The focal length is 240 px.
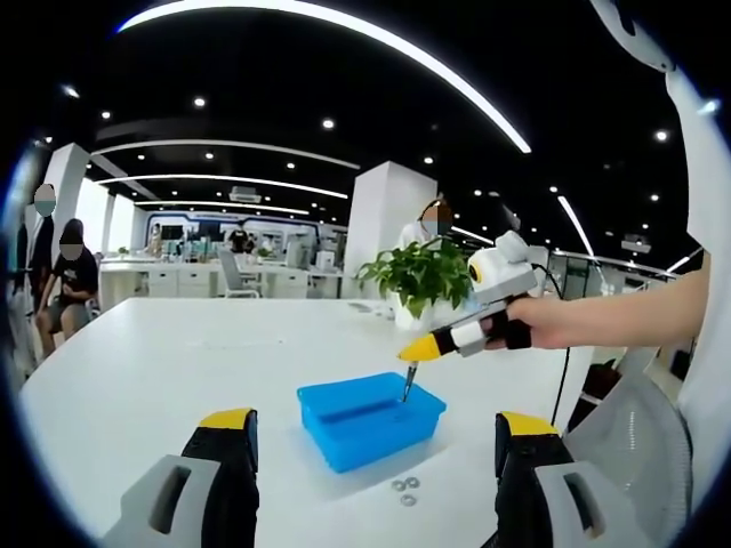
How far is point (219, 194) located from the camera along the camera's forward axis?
426.5 cm

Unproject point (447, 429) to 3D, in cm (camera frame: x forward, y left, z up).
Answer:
(31.2, -10.2, -19.8)

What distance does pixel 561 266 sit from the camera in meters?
4.236

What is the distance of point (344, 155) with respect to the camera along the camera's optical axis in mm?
3210

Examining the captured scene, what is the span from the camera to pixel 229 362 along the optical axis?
415mm

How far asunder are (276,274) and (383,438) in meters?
2.650

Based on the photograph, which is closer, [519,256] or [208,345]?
[519,256]

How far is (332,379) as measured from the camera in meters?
0.436

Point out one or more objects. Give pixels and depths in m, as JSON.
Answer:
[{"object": "washers", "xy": [398, 485], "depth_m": 0.204}]

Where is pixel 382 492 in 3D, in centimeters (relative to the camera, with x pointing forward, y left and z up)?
(19.2, -0.3, -20.5)

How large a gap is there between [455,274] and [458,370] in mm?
324

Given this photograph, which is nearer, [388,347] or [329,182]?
[388,347]

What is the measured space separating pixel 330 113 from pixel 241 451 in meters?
3.060

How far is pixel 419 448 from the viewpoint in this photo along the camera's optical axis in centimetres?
27.1

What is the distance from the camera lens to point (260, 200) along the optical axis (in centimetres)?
455.8

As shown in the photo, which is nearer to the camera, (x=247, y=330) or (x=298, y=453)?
(x=298, y=453)

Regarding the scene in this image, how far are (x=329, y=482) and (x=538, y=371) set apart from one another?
59.7 centimetres

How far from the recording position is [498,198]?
363.3 cm
